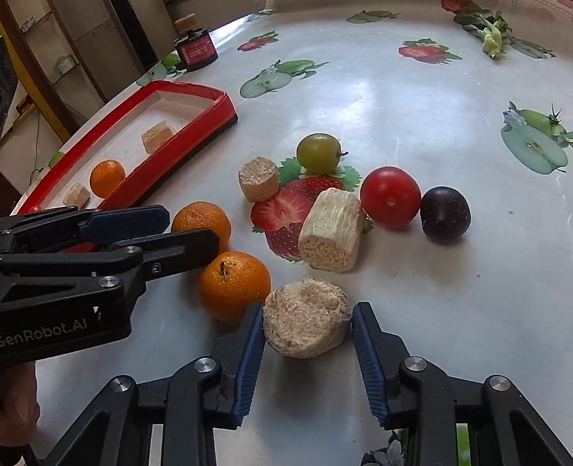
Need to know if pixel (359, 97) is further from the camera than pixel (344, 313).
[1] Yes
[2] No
1
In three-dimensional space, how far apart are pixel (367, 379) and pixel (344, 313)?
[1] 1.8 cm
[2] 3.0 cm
2
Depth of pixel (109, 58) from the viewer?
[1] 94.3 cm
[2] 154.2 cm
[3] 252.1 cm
2
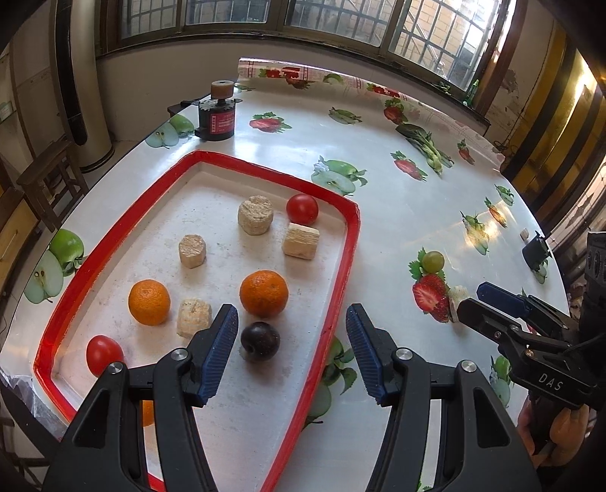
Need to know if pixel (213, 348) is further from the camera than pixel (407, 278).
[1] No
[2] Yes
1
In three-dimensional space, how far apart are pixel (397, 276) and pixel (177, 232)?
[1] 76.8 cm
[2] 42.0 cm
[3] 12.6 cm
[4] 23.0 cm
4
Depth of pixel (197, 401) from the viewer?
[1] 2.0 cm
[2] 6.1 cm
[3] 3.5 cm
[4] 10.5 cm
2
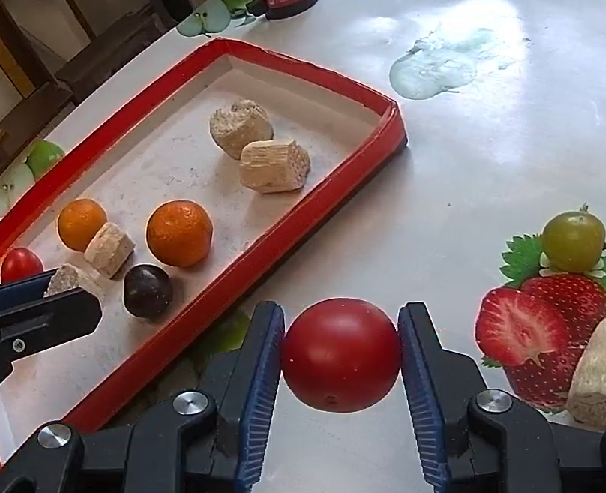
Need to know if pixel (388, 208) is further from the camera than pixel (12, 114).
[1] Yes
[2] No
2
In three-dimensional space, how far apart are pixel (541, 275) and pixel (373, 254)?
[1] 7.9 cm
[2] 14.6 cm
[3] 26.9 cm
1
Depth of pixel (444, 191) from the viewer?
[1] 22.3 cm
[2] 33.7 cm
1
